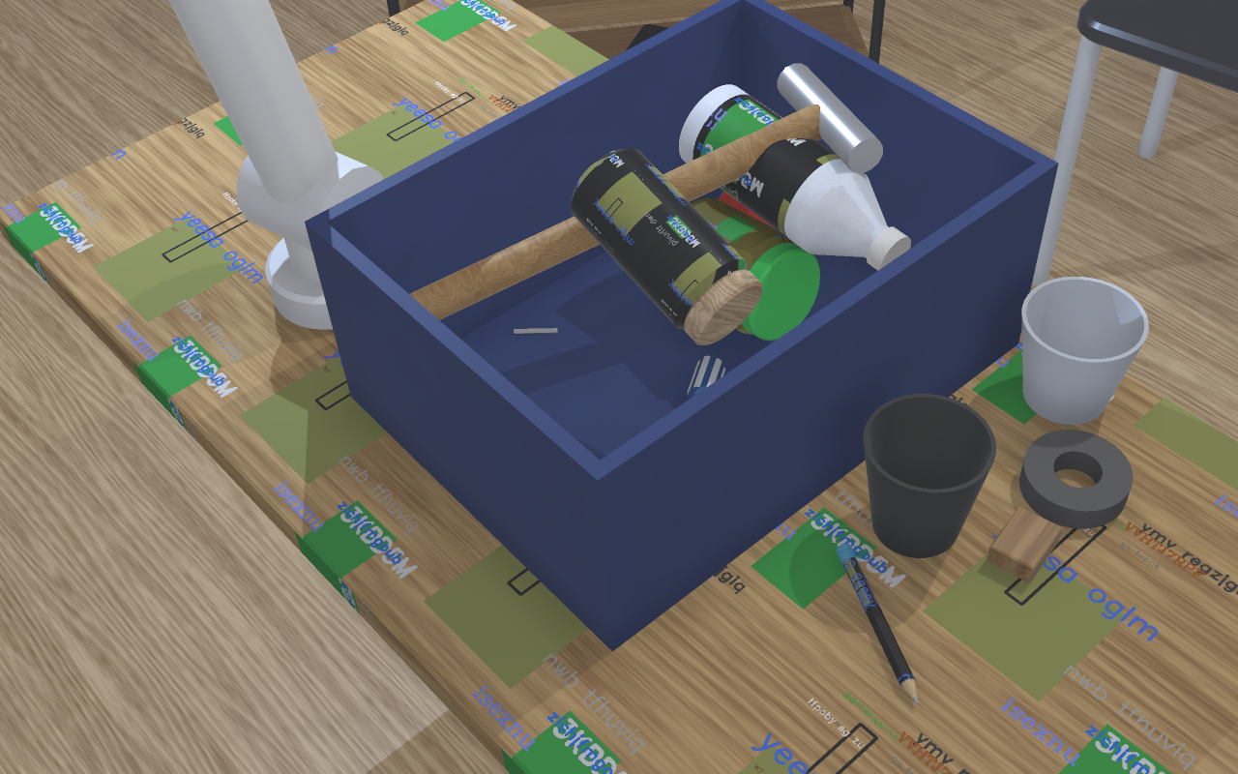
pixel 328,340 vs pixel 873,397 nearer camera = pixel 873,397
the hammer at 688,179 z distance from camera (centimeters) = 100.2
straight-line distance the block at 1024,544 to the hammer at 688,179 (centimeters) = 33.2
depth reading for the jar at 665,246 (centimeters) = 91.8
